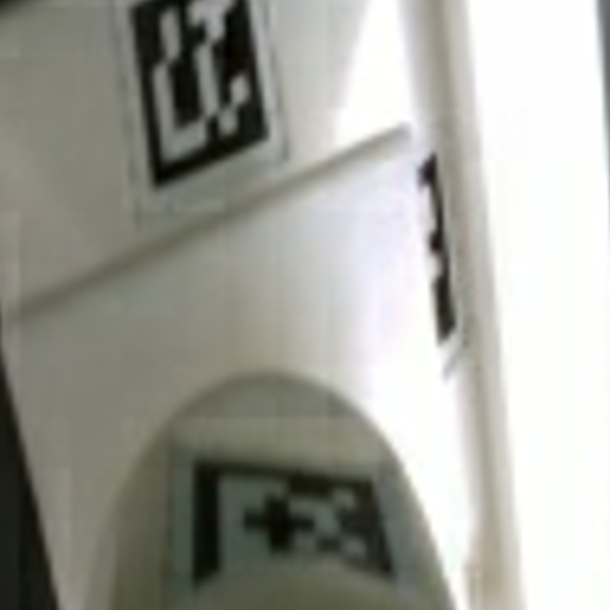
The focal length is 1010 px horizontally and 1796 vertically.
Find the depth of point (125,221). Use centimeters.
Roughly 16.8 cm
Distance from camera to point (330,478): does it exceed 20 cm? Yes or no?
No
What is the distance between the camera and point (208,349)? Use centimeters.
Roughly 13.3 cm
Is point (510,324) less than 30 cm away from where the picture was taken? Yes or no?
Yes
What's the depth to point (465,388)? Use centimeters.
Roughly 19.0 cm
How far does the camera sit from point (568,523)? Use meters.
Roughly 0.180 m
